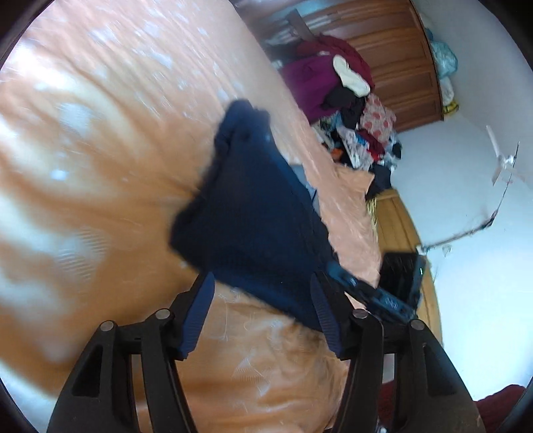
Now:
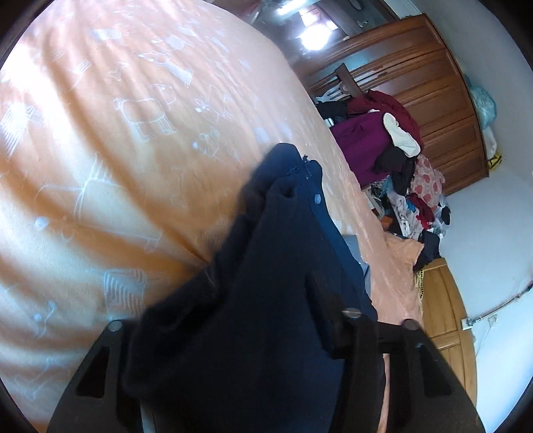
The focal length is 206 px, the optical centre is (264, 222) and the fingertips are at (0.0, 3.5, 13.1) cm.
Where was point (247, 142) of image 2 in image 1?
[214, 104]
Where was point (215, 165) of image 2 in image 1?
[197, 125]
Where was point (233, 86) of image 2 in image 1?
[199, 59]
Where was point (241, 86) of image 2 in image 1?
[204, 58]
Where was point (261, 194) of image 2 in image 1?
[227, 142]
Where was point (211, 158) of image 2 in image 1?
[195, 121]
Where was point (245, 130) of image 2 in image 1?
[212, 95]
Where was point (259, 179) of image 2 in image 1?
[224, 130]
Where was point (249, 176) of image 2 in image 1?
[217, 129]
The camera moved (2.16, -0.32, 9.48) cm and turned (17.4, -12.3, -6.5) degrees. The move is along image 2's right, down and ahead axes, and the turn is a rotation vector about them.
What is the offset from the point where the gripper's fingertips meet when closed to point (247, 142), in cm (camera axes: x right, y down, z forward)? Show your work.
Match in image 1: (214, 104)
Lens distortion: too large to triangulate
Depth by eye ≈ 20.1 cm
Right of the camera ≈ -1.8 cm
Down from the camera ≈ -8.3 cm
From the fingertips = (right, down, depth) − fingertips = (-1.8, -8.3, 20.1) − (0.0, 3.5, 13.1) = (-1.8, -11.8, 7.0) cm
Between the fingers? no
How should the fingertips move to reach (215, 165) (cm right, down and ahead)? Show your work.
Match in image 1: (197, 125)
Lens distortion: too large to triangulate
Depth by eye ≈ 15.2 cm
Right of the camera ≈ -3.8 cm
Down from the camera ≈ -4.4 cm
From the fingertips = (right, down, depth) − fingertips = (-3.8, -4.4, 15.2) − (0.0, 3.5, 13.1) = (-3.8, -7.9, 2.1) cm
Between the fingers? no
